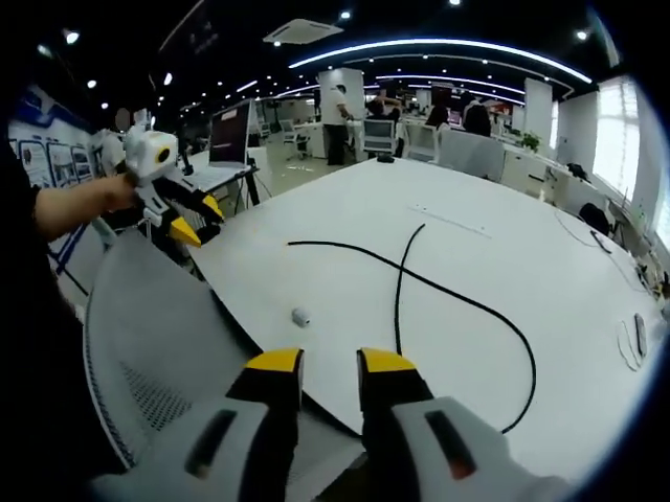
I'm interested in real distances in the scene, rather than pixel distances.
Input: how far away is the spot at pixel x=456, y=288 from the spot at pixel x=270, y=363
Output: 0.396 m
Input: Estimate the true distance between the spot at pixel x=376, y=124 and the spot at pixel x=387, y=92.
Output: 0.977 m
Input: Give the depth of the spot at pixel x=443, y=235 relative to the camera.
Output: 0.523 m
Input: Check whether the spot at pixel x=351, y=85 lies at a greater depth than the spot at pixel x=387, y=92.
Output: yes
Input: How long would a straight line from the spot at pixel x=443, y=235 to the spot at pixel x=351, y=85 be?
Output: 6.405 m
